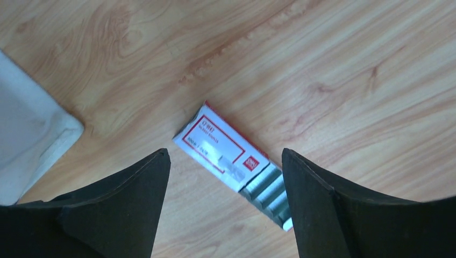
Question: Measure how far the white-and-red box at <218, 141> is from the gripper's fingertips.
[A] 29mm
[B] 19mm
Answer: [A] 29mm

